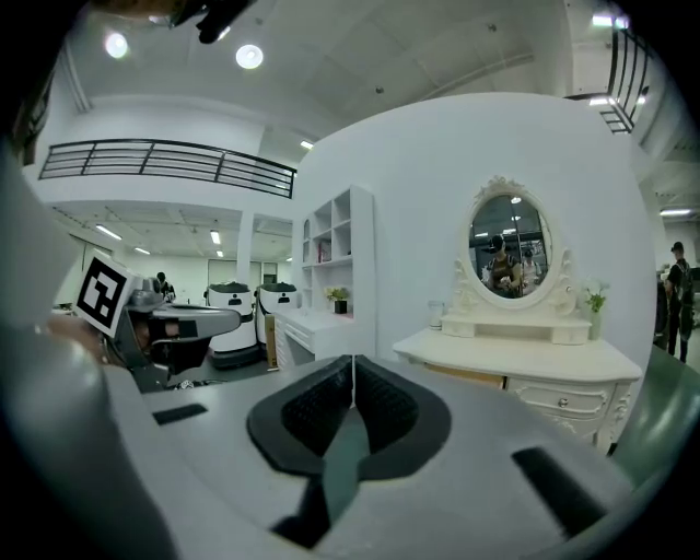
Is pixel (x=427, y=154) nearer the camera than pixel (x=381, y=210) is? (yes/no)
yes
Compared with pixel (x=260, y=334), is pixel (x=469, y=183) closer to the camera? (yes/no)
yes
What is the direct line distance between pixel (x=381, y=210) and pixel (x=260, y=334)? Roughly is fine.
roughly 2.1m
Depth estimate for pixel (x=356, y=347), please. Roughly is fine.
roughly 1.2m
Out of pixel (x=240, y=200) and pixel (x=316, y=237), which is closer in?
pixel (x=316, y=237)
